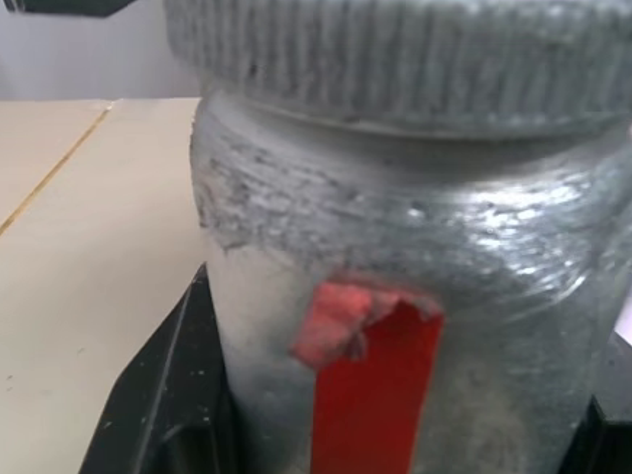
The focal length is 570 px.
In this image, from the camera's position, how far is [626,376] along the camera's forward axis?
2.56 inches

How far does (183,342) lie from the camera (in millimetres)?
68

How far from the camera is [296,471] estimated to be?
0.061 meters

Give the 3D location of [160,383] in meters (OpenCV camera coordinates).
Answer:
(-0.017, 0.016, 0.063)

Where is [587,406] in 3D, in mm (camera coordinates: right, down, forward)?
(30, 18, 62)

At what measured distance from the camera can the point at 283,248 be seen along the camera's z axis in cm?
5.5

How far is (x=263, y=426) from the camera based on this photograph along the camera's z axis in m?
0.061

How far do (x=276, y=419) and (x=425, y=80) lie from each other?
0.037 metres

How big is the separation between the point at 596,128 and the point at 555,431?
0.031 metres

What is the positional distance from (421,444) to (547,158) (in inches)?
1.19

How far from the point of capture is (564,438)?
0.061 m

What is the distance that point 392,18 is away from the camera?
4.6 cm

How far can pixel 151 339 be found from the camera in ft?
0.225

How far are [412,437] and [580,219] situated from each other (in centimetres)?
2.7

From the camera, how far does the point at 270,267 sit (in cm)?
5.5

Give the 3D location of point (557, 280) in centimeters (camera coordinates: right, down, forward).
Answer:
(2.3, 0.4, 5.4)
